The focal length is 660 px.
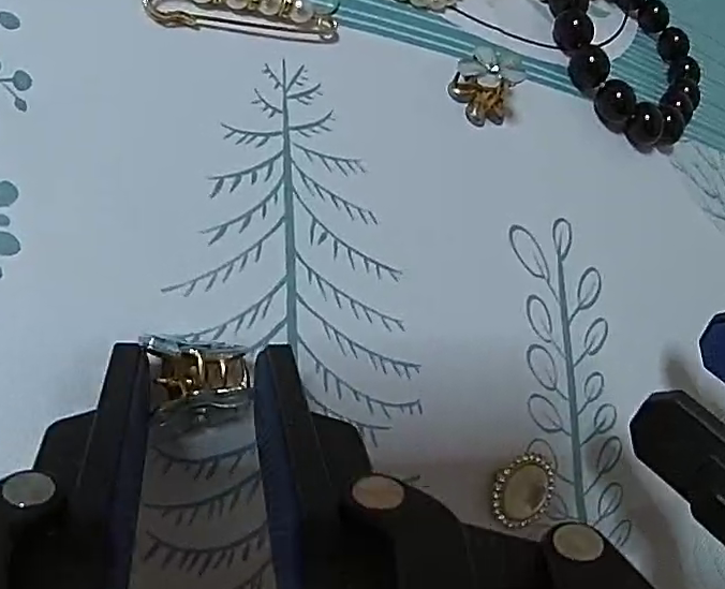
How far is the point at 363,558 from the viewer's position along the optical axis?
79 mm

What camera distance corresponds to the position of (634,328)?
7.85 inches

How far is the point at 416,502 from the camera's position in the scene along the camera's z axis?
8.5cm

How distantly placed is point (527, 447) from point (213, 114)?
0.116m

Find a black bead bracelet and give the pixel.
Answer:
[630,64]

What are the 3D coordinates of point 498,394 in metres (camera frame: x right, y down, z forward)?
(0.035, 0.026, 0.166)

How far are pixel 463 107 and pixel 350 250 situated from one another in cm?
6.5

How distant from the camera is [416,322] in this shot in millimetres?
160

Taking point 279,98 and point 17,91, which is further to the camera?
point 279,98

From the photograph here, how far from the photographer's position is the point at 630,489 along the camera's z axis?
0.595ft

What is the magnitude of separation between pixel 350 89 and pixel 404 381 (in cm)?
7.7

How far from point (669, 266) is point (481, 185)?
0.087m

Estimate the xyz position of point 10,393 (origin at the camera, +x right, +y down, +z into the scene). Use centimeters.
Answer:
(-6.6, 2.1, 11.3)

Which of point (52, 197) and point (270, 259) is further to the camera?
point (270, 259)

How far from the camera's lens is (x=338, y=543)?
80 mm

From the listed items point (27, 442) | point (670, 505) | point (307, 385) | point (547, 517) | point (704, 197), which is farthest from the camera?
point (704, 197)

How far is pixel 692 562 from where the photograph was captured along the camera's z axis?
189 millimetres

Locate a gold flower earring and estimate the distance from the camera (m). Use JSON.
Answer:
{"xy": [487, 88], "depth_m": 0.194}

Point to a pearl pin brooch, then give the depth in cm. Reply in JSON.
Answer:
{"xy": [243, 5], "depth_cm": 16.0}

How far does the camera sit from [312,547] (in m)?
0.078

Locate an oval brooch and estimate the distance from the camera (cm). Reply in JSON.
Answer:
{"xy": [519, 490], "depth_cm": 16.2}
